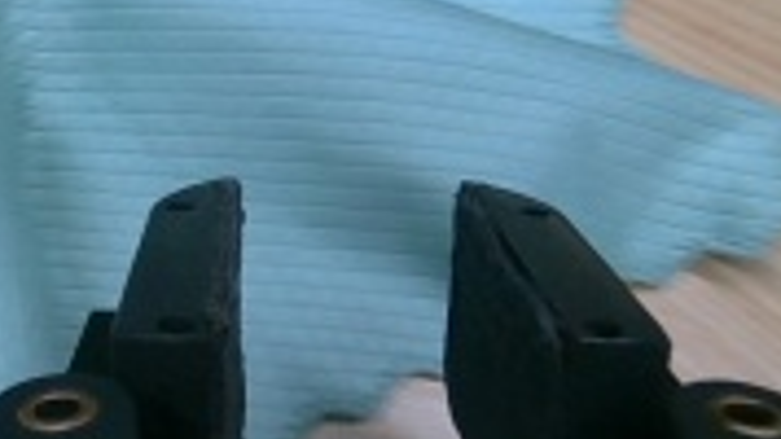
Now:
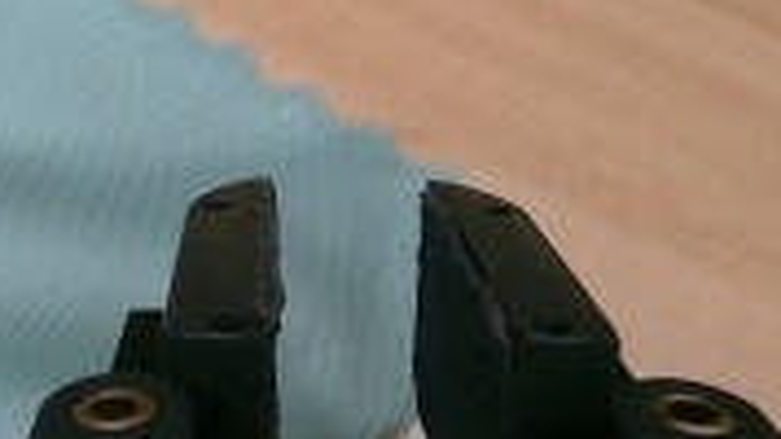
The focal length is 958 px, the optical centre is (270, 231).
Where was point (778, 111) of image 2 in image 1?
out of view
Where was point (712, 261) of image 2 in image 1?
out of view
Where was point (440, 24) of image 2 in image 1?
out of view
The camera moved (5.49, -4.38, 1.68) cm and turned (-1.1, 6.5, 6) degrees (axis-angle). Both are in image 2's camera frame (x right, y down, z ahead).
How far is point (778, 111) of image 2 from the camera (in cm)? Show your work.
In image 1: out of view, so can't triangulate
Depth ~ 16.7 cm
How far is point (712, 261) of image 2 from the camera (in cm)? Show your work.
In image 1: out of view, so can't triangulate
Depth ~ 15.2 cm
